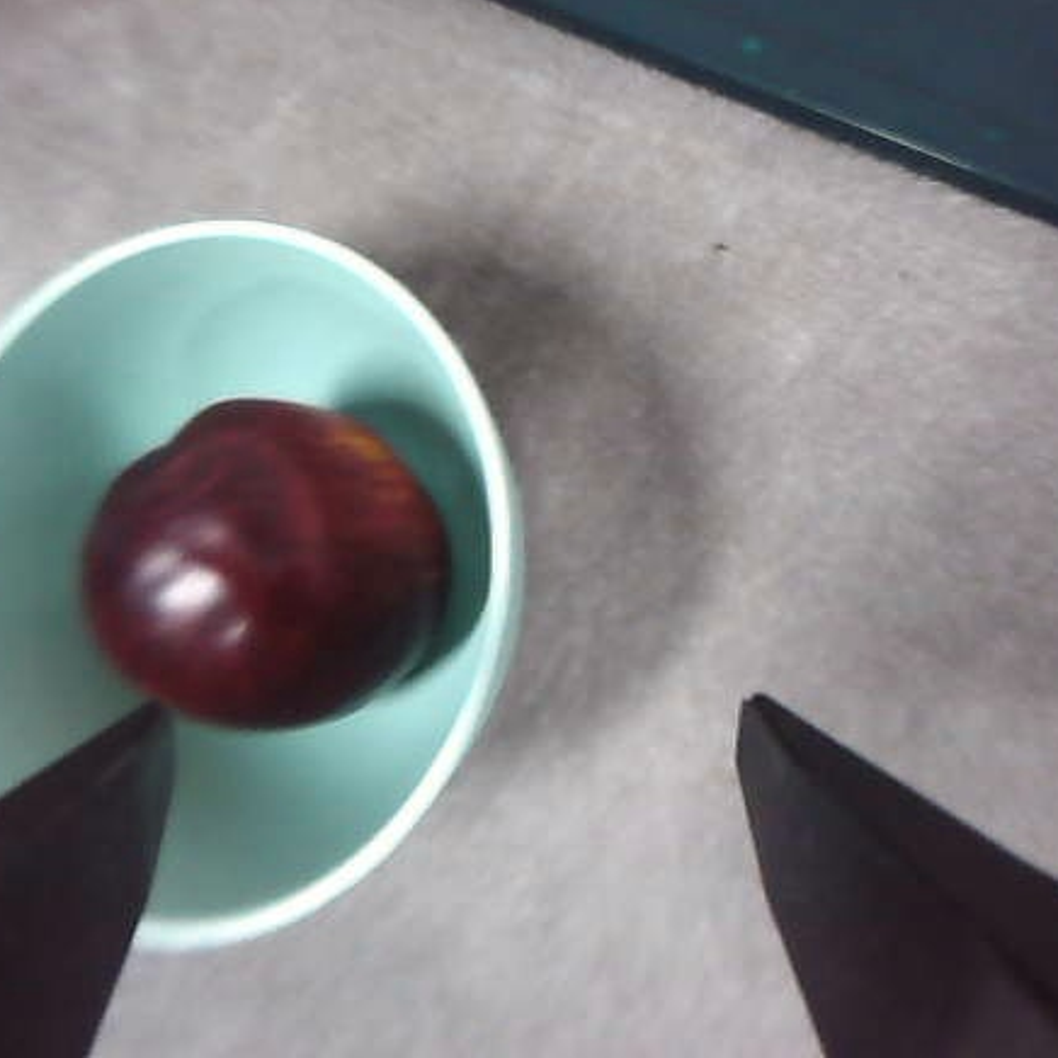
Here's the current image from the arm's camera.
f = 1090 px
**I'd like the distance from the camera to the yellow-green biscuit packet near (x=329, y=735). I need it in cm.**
no yellow-green biscuit packet in this image

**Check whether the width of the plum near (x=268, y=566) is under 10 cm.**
yes

